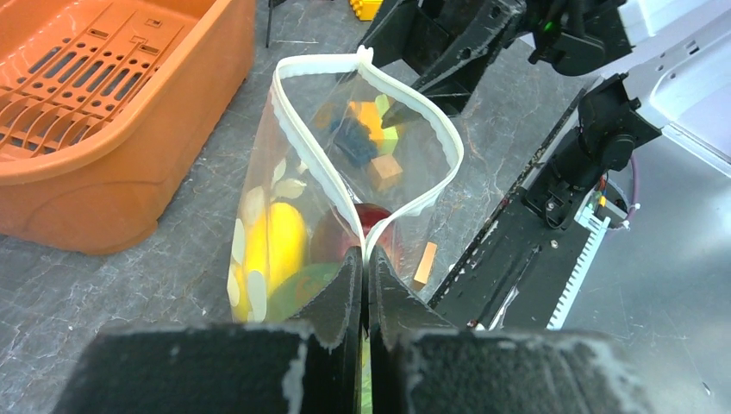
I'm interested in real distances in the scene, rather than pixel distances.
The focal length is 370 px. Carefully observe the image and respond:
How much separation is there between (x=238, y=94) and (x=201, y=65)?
0.563 ft

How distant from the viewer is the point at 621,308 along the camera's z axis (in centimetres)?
45.0

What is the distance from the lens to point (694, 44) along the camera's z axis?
363 mm

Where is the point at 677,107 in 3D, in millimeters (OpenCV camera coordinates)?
(324, -107, 391)

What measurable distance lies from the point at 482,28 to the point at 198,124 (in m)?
0.282

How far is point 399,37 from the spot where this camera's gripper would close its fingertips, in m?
0.241

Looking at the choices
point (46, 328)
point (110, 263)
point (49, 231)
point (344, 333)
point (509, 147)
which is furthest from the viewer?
point (509, 147)

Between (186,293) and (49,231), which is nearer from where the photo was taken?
(49,231)

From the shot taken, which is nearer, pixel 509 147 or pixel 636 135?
pixel 636 135

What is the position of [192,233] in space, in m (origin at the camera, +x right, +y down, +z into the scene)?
(-0.185, 0.026, 0.384)

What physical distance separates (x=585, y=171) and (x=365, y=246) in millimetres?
462

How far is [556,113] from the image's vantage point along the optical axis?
24.60 inches

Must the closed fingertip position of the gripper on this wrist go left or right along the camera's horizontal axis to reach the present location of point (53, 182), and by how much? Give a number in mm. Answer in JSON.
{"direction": "left", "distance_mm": 198}

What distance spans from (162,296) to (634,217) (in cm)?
61.0

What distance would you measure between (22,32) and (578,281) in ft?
2.359

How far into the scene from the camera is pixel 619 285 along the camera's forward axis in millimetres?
468

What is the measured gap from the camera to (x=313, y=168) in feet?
0.538

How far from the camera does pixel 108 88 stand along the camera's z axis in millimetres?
433

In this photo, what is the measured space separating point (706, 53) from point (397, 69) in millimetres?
374

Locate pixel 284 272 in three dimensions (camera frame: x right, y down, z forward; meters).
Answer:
(-0.048, 0.035, 0.206)

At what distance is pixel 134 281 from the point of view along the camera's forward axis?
348mm

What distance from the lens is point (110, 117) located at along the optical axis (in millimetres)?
410

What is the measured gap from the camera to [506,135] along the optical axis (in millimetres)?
567

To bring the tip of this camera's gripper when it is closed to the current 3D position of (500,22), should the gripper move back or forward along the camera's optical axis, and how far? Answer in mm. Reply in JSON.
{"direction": "forward", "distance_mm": 104}

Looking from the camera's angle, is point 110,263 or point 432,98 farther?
point 110,263

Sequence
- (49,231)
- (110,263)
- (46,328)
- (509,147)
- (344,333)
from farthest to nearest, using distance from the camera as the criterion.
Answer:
(509,147) → (110,263) → (46,328) → (49,231) → (344,333)

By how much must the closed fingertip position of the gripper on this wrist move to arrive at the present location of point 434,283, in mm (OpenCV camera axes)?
(73, 65, 266)
